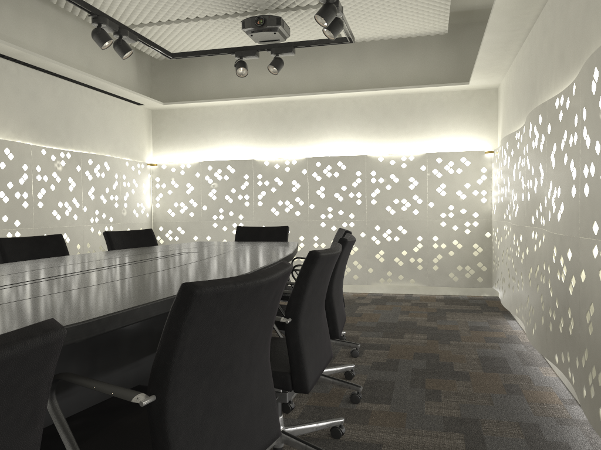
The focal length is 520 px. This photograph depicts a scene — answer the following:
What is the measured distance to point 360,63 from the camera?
17.5 feet

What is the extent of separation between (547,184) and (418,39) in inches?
121

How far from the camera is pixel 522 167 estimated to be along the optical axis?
131 inches

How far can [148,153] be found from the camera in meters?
5.84

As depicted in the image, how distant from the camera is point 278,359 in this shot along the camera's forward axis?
1.74 metres

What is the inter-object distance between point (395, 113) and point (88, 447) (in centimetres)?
466

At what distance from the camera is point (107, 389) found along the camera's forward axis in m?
0.96

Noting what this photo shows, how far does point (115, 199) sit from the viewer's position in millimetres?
5121

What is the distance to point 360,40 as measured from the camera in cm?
502

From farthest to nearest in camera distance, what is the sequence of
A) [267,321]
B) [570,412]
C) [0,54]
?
1. [0,54]
2. [570,412]
3. [267,321]

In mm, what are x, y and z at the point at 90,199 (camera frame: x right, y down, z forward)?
(-1916, -233, 4752)

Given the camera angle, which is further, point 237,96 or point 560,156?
point 237,96

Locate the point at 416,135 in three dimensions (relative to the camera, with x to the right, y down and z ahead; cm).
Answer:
(116, -90, 521)

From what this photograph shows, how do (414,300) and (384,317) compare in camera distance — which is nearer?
(384,317)

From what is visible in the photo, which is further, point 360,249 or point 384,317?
point 360,249

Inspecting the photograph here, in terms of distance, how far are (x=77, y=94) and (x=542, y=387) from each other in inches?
169

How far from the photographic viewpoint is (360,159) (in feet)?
17.1

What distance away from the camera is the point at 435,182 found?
16.6ft

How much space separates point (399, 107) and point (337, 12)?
7.77ft

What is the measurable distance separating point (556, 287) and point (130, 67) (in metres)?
4.72

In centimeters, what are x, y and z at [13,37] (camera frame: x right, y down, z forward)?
(-218, -142, 395)

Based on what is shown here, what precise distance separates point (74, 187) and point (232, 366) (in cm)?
395

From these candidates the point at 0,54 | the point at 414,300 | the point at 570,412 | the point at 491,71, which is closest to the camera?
the point at 570,412
